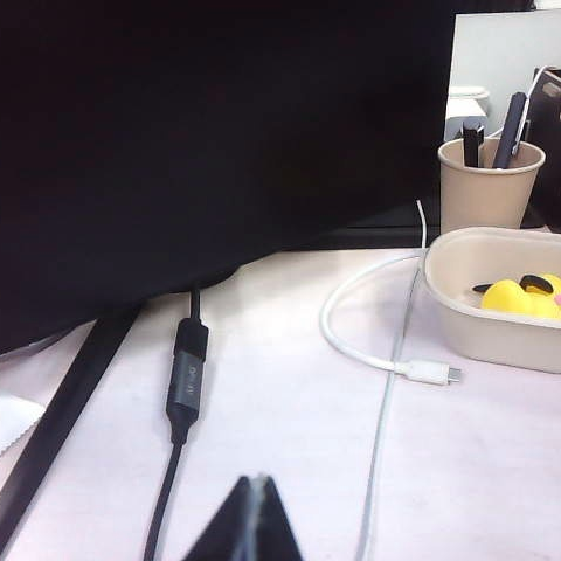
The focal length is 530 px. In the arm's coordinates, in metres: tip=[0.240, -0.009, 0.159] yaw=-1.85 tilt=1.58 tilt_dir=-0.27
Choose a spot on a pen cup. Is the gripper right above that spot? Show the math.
Pen cup: pixel (490, 182)
Spot straight below the gripper: below the picture
Offset right in the picture ≈ 0.129 m
Offset up in the picture ≈ 0.296 m
Picture right, in the arm's axes = (cos(yaw), sin(yaw)) = (cos(-1.85), sin(-1.85)) = (-0.276, -0.961)
Picture up, in the arm's axes = (-sin(yaw), cos(yaw)) = (0.961, -0.276)
Move = offset right * picture right + offset up * picture up = 0.129 * (-0.276, -0.961) + 0.296 * (0.961, -0.276) = (0.249, -0.206) m
Goal = tip + move = (0.240, -0.009) + (0.249, -0.206) = (0.489, -0.215) m
Length of the move = sqrt(0.249^2 + (-0.206)^2) = 0.323 m
Lined up (within 0.02 m)? 0.323 >= 0.02, so no
